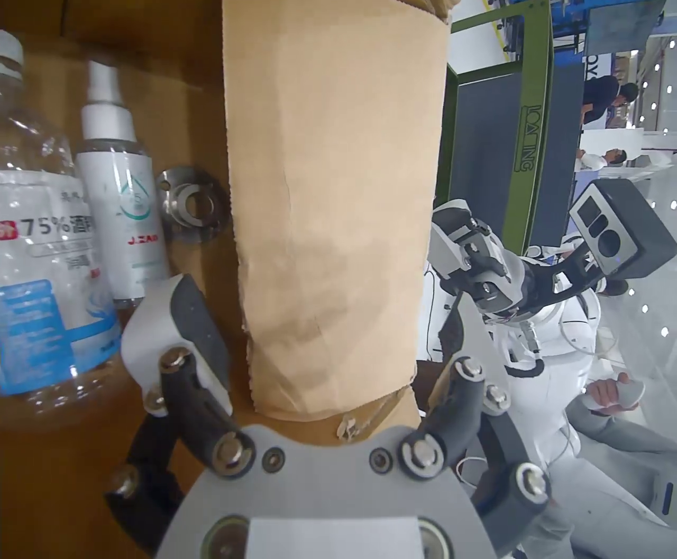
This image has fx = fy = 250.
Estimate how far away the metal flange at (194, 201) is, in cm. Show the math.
True span ≈ 5.5 cm
Edge pixels: (188, 166), (201, 242)
Span in the image = √((201 - 188)² + (242 - 166)²) = 77 px
Depth = focal length × true span / span in the image = 250 × 5.5 / 77 = 17.9 cm
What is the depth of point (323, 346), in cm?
14.4
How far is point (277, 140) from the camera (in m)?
0.114
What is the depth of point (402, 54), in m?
0.124
